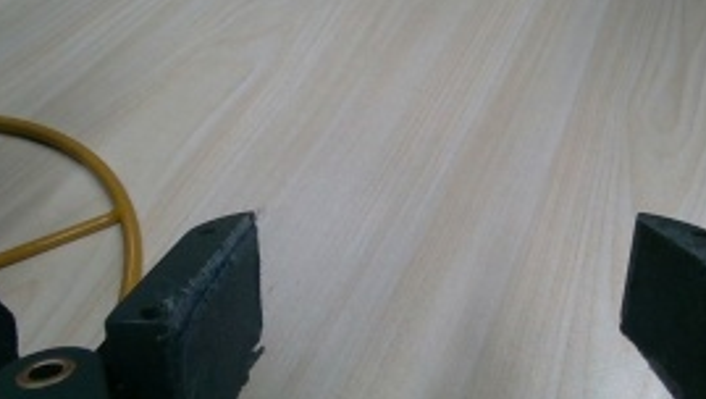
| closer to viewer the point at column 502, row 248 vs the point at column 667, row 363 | the point at column 667, row 363 |
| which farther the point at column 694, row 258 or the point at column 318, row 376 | the point at column 318, row 376 |
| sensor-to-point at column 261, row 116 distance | 22.1 cm |
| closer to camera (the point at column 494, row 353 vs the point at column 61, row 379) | the point at column 61, row 379 |
